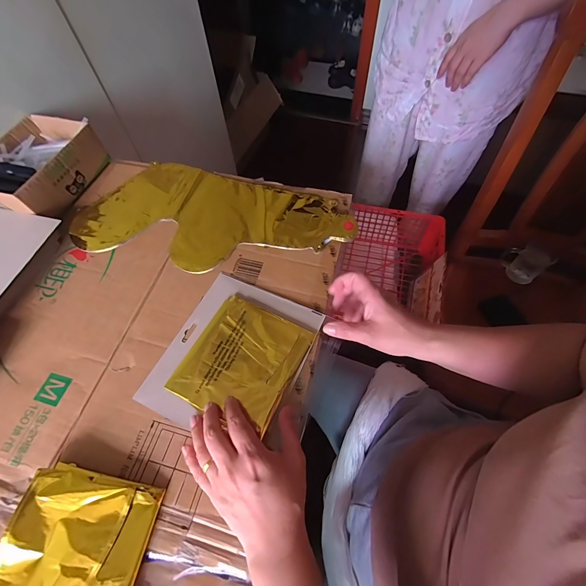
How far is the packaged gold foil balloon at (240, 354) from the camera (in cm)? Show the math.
Endpoints: (264, 289), (185, 428)
Actual size ≈ 20.2 cm
Apparent size = √((264 − 185)² + (428 − 289)²) = 160 px
Focal length ≈ 300 px
Depth = focal length × actual size / apparent size = 300 × 20.2 / 160 = 37.9 cm
